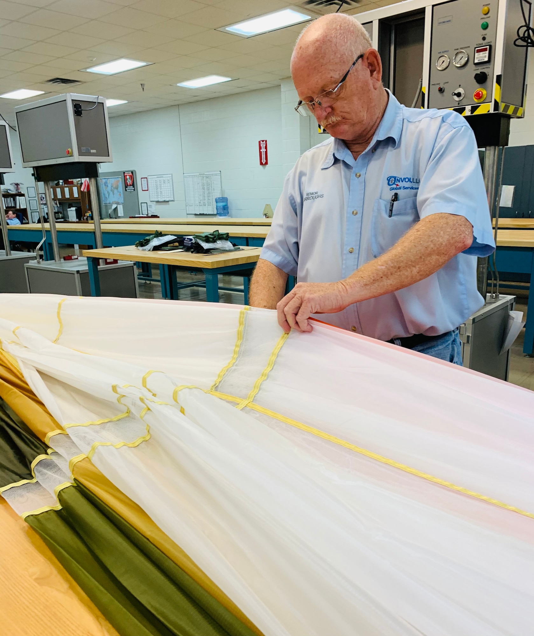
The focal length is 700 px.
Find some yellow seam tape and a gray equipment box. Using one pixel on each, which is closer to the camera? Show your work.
Yellow seam tape: at (235, 347), depth ≈ 152.5 cm
Gray equipment box: at (80, 278), depth ≈ 369.2 cm
Comparison: 152.5 < 369.2
Answer: yellow seam tape
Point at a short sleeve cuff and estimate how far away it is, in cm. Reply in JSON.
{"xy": [470, 215], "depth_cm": 148.6}
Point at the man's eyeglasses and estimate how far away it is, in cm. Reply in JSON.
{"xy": [326, 94], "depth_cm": 158.3}
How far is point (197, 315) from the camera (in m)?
1.585
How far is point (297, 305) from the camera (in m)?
1.447
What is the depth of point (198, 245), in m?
3.206
